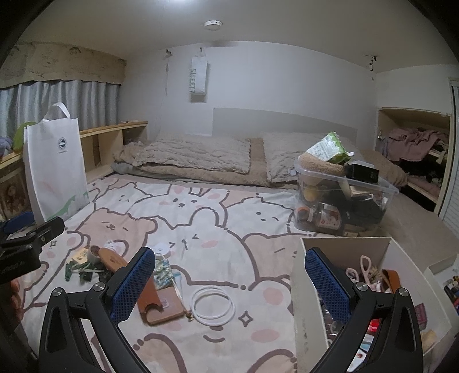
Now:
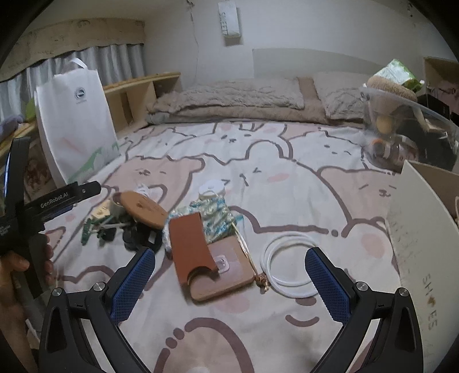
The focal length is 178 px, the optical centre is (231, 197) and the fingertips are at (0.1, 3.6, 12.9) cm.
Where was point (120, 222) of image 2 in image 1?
[96, 268]
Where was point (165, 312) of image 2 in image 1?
[131, 329]
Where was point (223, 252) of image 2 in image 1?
[165, 296]
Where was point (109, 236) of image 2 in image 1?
[88, 277]
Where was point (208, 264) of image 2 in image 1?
[156, 302]
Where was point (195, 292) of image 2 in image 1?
[149, 318]
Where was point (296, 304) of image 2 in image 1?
[209, 329]
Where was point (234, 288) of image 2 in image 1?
[172, 317]
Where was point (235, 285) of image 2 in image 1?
[173, 315]
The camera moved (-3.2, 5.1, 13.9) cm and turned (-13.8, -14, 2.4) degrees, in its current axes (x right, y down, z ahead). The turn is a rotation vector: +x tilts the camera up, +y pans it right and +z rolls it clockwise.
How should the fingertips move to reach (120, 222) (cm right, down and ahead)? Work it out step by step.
Same point in image 1: (96, 268)
Lens distortion: too large to triangulate
Estimated depth ≈ 27.5 cm
Right of the camera ≈ -20.1 cm
Down from the camera ≈ 4.5 cm
Offset = (right, down, depth) - fingertips = (-20.1, 4.5, 27.5) - (0.1, 3.6, 12.9) = (-20.2, 0.9, 14.6) cm
If I closed now, would that point be between the fingertips? no
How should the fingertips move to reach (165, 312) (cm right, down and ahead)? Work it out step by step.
Same point in image 1: (131, 329)
Lens distortion: too large to triangulate
Estimated depth ≈ 16.1 cm
Right of the camera ≈ -7.5 cm
Down from the camera ≈ 13.0 cm
Offset = (right, down, depth) - fingertips = (-7.5, 13.0, 16.1) - (0.1, 3.6, 12.9) = (-7.6, 9.4, 3.2) cm
If I closed now, would that point be between the fingertips? no
